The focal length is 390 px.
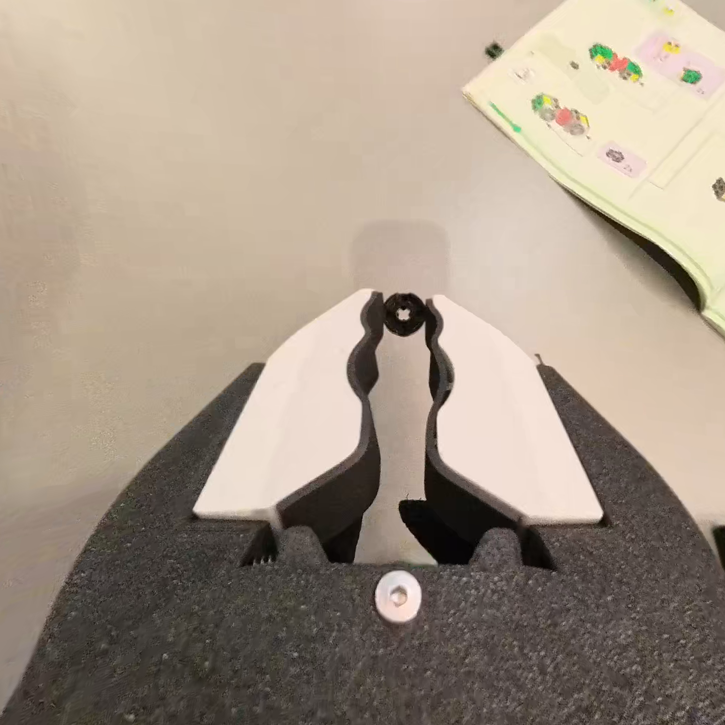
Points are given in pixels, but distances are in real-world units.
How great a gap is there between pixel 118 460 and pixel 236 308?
8.2 cm

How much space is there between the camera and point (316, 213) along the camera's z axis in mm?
202

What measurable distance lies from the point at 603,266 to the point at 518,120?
0.10 m

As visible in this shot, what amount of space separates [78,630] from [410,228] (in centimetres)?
19.0

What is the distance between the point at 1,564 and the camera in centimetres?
18.1

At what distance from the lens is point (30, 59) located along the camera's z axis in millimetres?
206

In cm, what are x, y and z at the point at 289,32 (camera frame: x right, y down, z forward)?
(-4.0, -19.1, 21.3)

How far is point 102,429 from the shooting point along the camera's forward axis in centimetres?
18.8

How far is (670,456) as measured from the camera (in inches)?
7.57

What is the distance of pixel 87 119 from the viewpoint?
203 millimetres

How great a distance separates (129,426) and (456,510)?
6.54 inches

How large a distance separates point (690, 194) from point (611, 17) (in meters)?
0.14

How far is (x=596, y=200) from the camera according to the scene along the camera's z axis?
0.658 ft

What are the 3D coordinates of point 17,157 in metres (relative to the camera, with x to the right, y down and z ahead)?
(-0.165, -0.101, 0.200)

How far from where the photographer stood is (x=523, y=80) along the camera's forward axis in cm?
21.2

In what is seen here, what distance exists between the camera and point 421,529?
186mm

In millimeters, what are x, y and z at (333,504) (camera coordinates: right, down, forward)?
(-4, 24, 72)
